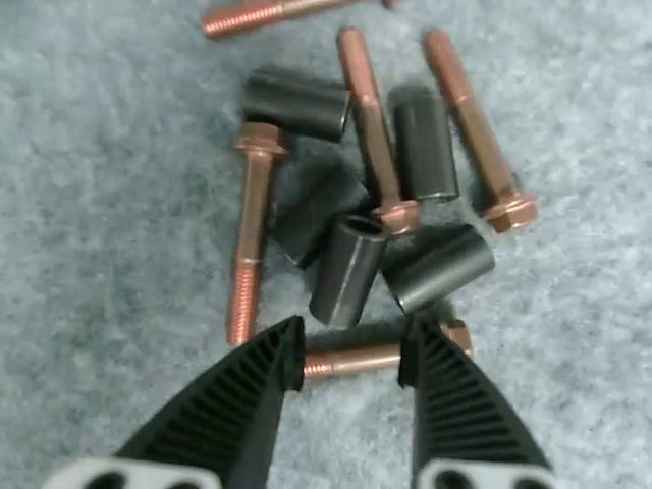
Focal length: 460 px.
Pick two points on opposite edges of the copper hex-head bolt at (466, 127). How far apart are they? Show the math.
True span ~ 7.2 cm
Edges: (424, 48), (520, 226)
Span in the image = sqrt((520 - 424)**2 + (226 - 48)**2) = 202 px
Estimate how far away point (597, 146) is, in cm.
16.3
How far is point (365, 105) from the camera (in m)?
0.155
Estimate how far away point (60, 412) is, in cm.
15.5
